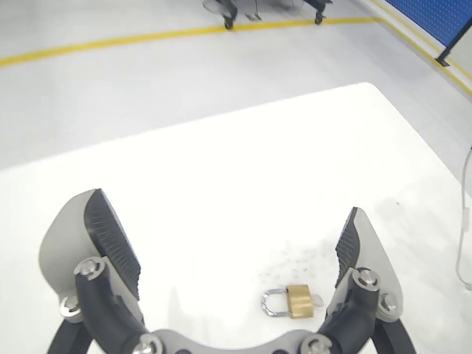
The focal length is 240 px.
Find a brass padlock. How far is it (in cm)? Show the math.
Pixel: (301, 302)
Edges: (292, 285), (292, 318)
Span in pixels = 318 - 285 = 33 px
True span ~ 4.4 cm
Distance from the camera = focal length * true span / span in pixels = 240 * 4.4 / 33 = 32.0 cm
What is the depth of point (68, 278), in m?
0.083
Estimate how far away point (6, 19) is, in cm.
146.3
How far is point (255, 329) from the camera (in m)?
0.317
